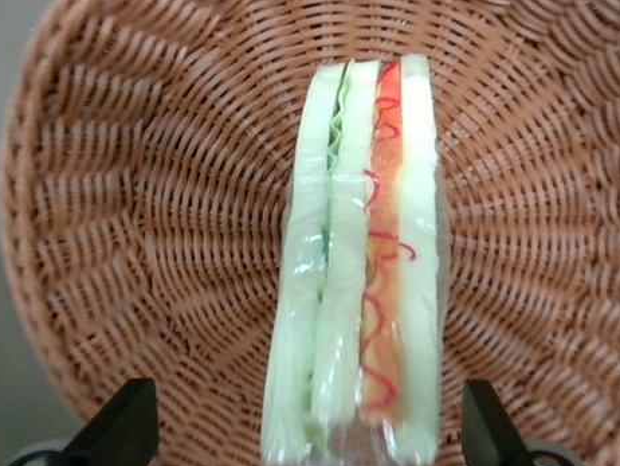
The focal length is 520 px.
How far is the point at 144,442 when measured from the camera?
0.480 feet

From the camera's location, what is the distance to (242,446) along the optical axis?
0.262 metres

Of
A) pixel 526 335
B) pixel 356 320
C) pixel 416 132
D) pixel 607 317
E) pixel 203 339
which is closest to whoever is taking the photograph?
pixel 356 320

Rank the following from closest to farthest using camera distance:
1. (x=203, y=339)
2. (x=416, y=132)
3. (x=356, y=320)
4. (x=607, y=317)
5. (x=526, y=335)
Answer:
(x=356, y=320) → (x=416, y=132) → (x=607, y=317) → (x=526, y=335) → (x=203, y=339)

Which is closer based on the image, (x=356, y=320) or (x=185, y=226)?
(x=356, y=320)

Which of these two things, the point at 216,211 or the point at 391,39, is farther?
the point at 216,211

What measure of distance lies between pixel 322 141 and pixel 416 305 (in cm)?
6.7

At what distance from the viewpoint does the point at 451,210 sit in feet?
0.772

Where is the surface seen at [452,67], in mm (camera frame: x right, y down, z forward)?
(63, -72, 222)

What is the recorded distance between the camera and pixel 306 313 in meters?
0.157

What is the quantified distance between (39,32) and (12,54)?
0.072 meters

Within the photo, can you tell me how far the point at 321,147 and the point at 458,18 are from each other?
92mm

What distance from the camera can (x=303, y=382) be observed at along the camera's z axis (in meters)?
0.148

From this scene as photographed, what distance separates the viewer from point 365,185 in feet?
0.560

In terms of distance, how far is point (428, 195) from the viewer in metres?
0.169

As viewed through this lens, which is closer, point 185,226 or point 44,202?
point 44,202

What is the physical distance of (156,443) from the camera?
0.155 metres

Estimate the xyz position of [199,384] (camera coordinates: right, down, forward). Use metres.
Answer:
(-0.055, 0.077, 0.270)

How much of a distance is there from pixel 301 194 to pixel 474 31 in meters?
0.112

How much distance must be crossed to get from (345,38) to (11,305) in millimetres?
227

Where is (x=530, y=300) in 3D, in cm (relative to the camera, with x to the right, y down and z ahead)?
(10.5, 3.2, 23.9)

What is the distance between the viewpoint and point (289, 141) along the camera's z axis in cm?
24.1

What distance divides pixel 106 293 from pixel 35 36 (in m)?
0.116
